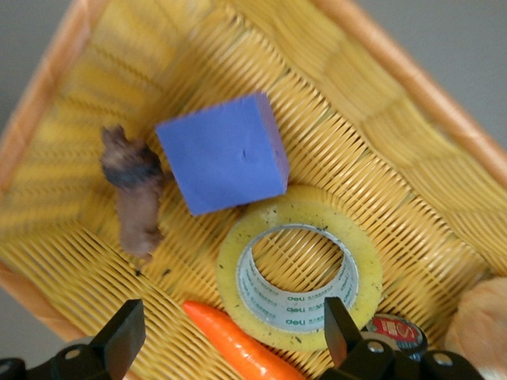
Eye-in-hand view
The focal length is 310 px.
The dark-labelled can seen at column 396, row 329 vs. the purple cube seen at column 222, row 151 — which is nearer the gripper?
purple cube
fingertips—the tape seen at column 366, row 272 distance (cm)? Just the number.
8.5
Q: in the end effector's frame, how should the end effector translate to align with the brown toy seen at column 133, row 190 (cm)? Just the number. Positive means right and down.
[-6.9, -5.6]
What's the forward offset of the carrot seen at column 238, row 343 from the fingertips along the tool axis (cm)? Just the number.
8.4
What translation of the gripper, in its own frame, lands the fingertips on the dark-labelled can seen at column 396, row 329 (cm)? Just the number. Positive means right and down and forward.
[11.8, 5.3, 6.0]
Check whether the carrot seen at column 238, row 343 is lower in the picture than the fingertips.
yes
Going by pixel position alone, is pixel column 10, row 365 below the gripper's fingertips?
yes
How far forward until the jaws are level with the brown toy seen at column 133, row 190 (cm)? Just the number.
4.4
